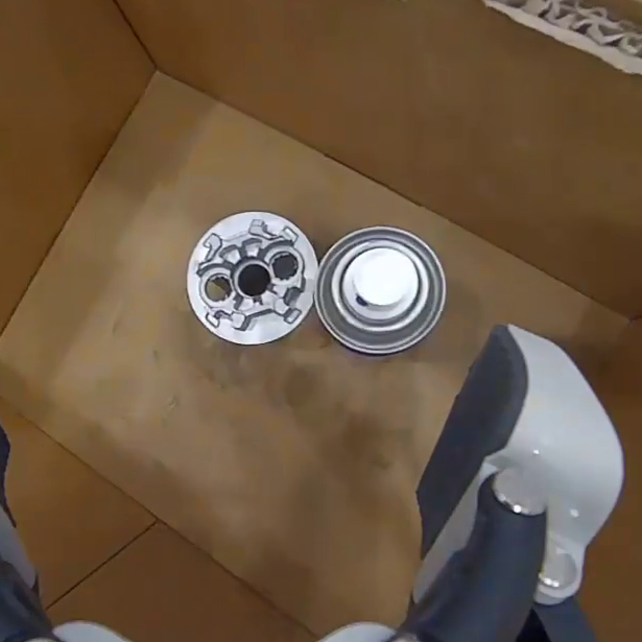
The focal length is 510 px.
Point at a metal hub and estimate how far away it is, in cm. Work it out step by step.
Position in the image: (255, 266)
Edge pixels: (252, 212), (252, 343)
Apparent span = 343 − 212 = 131 px
True span ≈ 5.6 cm
Depth = focal length × true span / apparent span = 510 × 5.6 / 131 = 21.8 cm
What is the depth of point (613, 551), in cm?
16.1
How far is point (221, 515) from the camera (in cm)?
26.4
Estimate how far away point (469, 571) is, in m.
0.067
